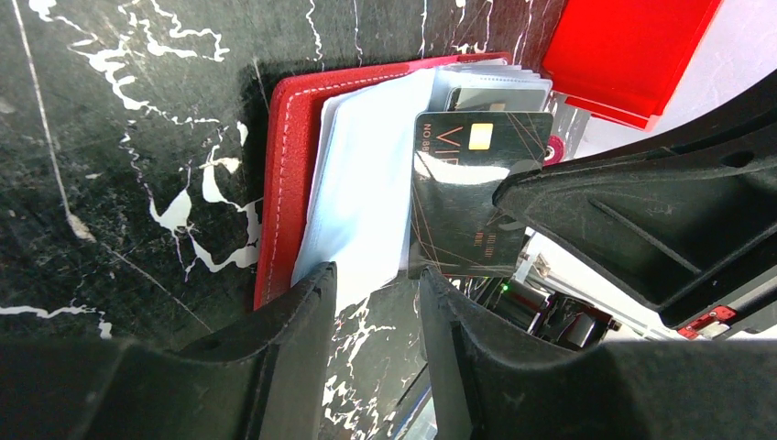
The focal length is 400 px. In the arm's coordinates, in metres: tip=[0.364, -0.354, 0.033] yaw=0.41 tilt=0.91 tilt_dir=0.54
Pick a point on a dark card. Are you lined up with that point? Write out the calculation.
Dark card: at (476, 146)
Spot straight below the gripper: (347, 253)
Gap right in the picture ≈ 0.059 m
Gap up in the picture ≈ 0.027 m
Picture right, in the arm's axes = (cos(yaw), sin(yaw)) = (cos(0.41), sin(0.41)) = (0.917, 0.399)
Picture up, in the arm's axes = (-sin(yaw), cos(yaw)) = (-0.399, 0.917)
Move = gap right × picture right + gap up × picture up = 0.059 × (0.917, 0.399) + 0.027 × (-0.399, 0.917) = (0.043, 0.048) m
Target = tip + move = (0.364, -0.354) + (0.043, 0.048) = (0.407, -0.306) m
Length of the move = √(0.043² + 0.048²) = 0.064 m
Lined up (within 0.02 m)? 0.064 ≥ 0.02, so no
